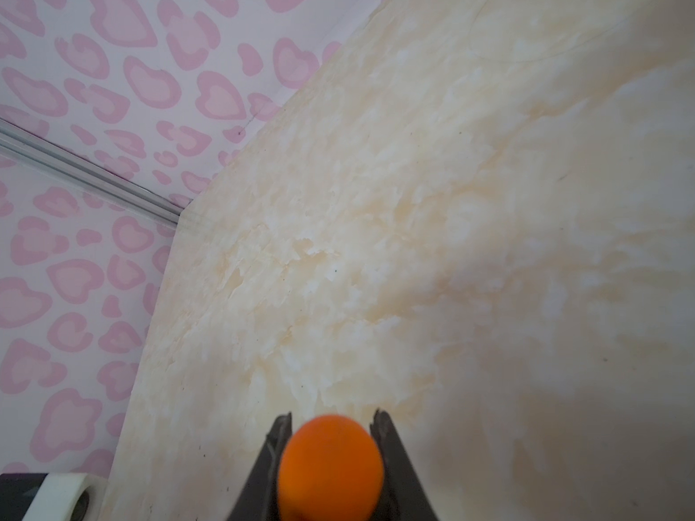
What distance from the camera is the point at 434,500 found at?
0.425 ft

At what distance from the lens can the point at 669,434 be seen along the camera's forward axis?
0.316 feet

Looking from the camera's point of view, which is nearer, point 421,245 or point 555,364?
point 555,364

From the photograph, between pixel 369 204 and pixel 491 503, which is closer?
pixel 491 503

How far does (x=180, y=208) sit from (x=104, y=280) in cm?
19.5

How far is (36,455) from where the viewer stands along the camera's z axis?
1.279ft

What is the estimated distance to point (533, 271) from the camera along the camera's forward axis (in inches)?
5.32

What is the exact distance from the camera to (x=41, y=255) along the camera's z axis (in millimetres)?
454

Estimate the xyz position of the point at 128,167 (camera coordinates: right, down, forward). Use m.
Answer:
(-0.407, -0.162, 0.528)

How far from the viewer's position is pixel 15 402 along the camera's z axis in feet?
1.28

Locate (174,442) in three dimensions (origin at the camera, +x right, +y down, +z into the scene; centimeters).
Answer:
(-17.8, 17.5, 29.4)

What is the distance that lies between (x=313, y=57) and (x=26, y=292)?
1.767 feet

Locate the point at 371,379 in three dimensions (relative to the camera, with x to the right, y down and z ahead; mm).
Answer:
(13, 63, 170)

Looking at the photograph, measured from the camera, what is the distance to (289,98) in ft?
1.27

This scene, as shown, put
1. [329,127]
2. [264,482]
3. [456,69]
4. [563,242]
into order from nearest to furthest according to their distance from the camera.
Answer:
[264,482] → [563,242] → [456,69] → [329,127]

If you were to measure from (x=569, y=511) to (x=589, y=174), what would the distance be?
4.73 inches

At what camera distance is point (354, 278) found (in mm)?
204

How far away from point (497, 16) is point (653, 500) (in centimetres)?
23.6

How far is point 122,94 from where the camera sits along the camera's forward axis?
0.41 meters

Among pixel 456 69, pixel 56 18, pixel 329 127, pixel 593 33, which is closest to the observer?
pixel 593 33

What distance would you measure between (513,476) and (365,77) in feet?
0.95

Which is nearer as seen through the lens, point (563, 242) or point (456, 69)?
point (563, 242)

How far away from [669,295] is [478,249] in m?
0.07
